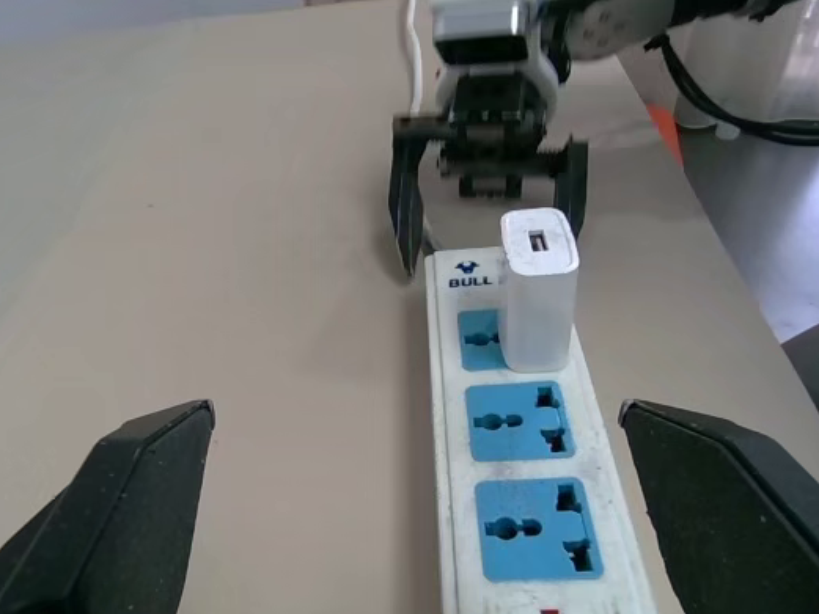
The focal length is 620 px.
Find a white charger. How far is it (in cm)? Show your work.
Position in the image: (539, 289)
Endpoints: (538, 371), (540, 208)
Size in the image = √((540 − 538)² + (371 − 208)²) = 163 px
Actual size ≈ 5.7 cm
Distance from the camera = focal length × actual size / size in the image = 620 × 5.7 / 163 = 21.7 cm
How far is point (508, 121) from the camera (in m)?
0.280
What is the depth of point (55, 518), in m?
0.065
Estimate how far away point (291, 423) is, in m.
0.248
